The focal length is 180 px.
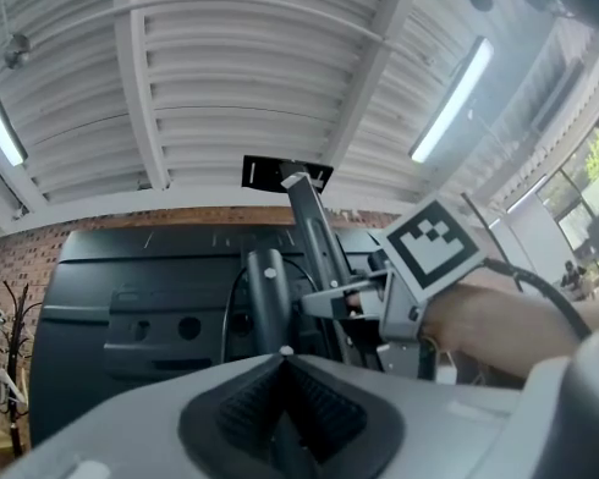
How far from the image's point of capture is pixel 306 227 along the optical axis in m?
0.34

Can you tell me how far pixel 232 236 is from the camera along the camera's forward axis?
40.0 cm

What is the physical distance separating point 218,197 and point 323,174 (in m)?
1.08

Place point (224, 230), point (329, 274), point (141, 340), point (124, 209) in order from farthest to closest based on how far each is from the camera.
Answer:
point (124, 209), point (224, 230), point (329, 274), point (141, 340)

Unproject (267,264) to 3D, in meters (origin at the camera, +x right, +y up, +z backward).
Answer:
(-0.037, -0.028, -0.207)

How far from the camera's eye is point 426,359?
115 mm

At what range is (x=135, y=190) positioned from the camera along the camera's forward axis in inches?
48.17

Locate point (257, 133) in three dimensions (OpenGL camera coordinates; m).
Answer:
(-0.300, 0.819, -1.326)

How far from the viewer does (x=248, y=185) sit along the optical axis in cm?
50.0

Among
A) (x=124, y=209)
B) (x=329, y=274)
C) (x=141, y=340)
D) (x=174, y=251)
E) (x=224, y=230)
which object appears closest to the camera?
(x=141, y=340)

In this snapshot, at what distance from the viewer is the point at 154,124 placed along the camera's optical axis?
955 millimetres

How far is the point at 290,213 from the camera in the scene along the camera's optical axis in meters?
1.41

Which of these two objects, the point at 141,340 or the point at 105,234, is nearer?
the point at 141,340

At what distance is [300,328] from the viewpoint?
8.61 inches

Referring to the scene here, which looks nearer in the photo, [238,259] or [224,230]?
[238,259]

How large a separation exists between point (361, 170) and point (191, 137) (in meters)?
1.56

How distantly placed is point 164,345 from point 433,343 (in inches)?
10.42

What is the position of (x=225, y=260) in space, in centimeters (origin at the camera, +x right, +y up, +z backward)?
(-14.6, -4.0, -34.4)

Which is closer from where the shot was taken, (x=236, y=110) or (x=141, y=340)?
(x=141, y=340)

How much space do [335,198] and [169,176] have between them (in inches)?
58.30

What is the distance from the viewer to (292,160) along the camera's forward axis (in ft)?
1.50

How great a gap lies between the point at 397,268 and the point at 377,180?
2.17 metres

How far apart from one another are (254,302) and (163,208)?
1328 mm
